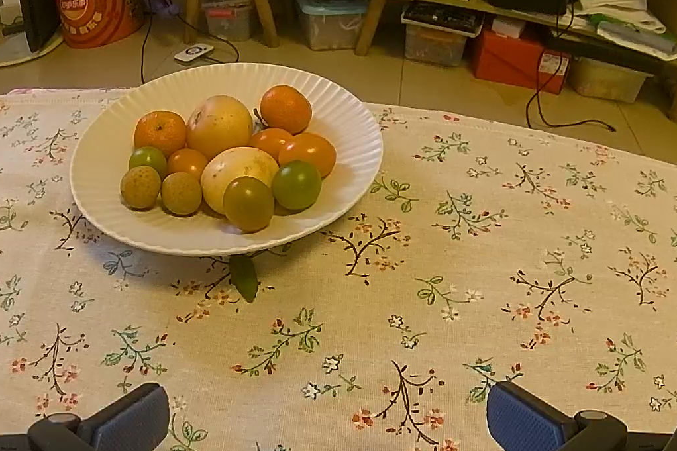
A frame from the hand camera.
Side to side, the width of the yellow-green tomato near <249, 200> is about 1 inch.
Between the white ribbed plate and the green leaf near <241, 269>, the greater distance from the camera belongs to the white ribbed plate.
